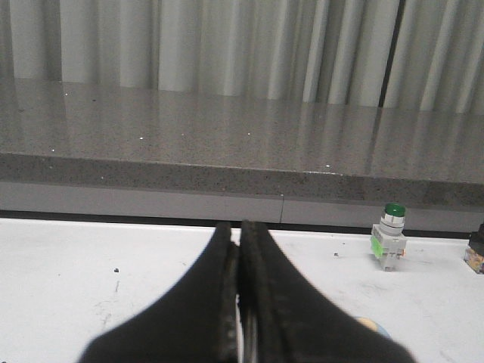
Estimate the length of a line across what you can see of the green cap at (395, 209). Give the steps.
Physical span ≈ 2.2 cm
Endpoints: (385, 209), (404, 209)
Apparent span = 404 − 385 = 19 px
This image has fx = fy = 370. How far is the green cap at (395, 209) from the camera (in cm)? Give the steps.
Depth = focal length × physical span / apparent span = 370 × 2.2 / 19 = 42.8 cm
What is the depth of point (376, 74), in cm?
110.7
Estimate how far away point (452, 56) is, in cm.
110.7
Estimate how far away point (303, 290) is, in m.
0.079
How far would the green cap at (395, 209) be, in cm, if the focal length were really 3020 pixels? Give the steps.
Depth = focal length × physical span / apparent span = 3020 × 2.2 / 19 = 349.7 cm
